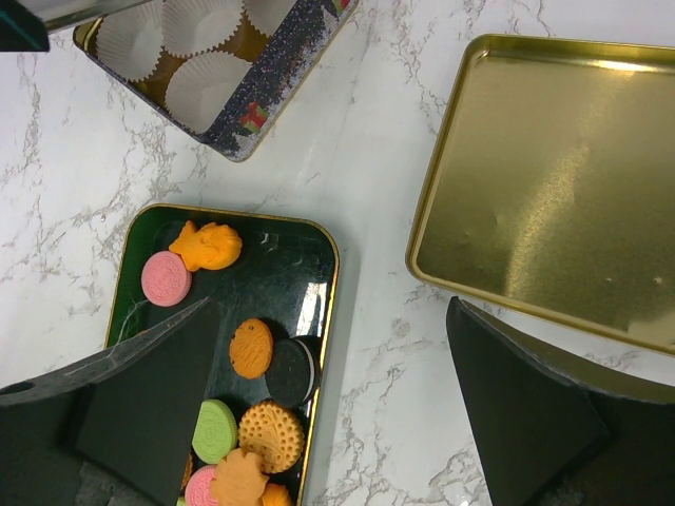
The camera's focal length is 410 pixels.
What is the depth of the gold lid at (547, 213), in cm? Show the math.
Real span ≈ 17.9 cm
Edges: (539, 317), (561, 40)
Span in the image = √((561 - 539)² + (317 - 40)²) = 278 px
Depth = focal length × real span / span in the image = 410 × 17.9 / 278 = 26.4 cm
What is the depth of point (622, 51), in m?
0.25
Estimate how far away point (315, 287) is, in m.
0.30
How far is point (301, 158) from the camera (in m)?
0.32
